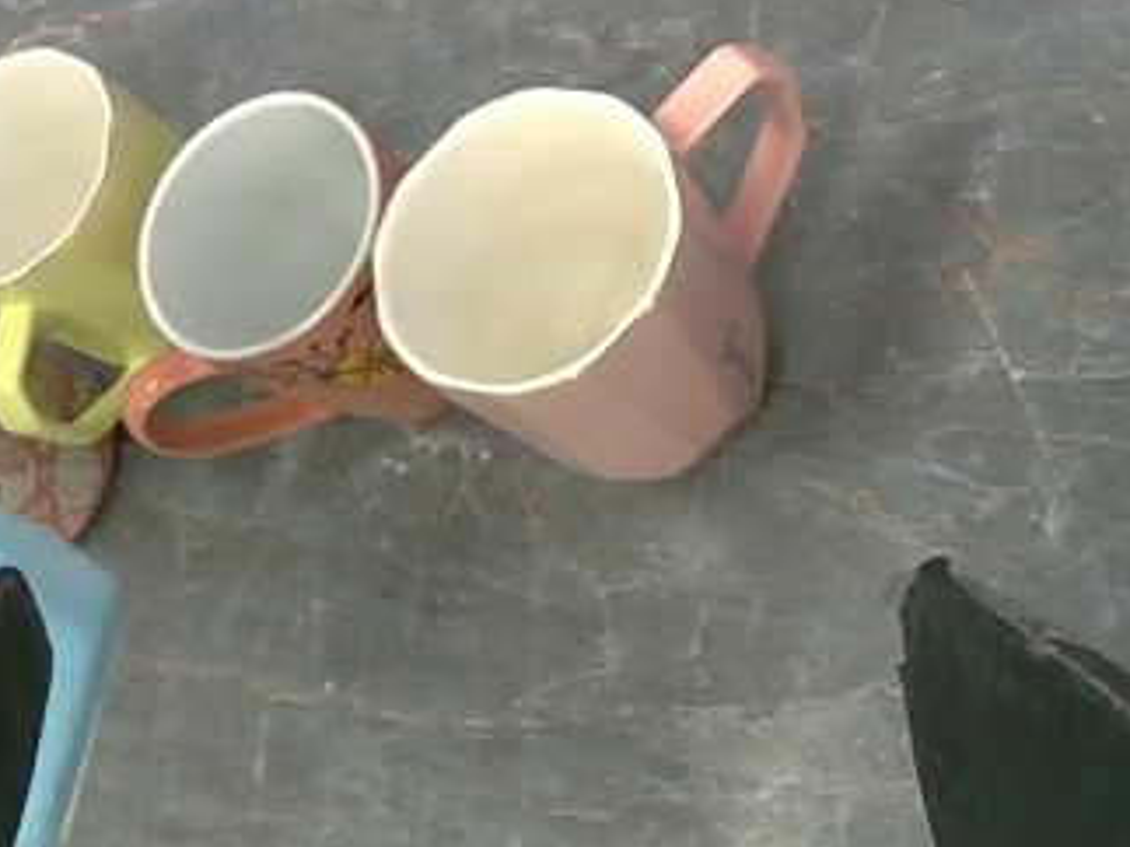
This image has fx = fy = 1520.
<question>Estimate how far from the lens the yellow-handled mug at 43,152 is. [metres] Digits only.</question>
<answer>0.473</answer>
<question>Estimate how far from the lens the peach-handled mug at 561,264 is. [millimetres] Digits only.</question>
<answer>395</answer>
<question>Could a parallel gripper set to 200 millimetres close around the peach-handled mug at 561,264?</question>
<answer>Yes.</answer>
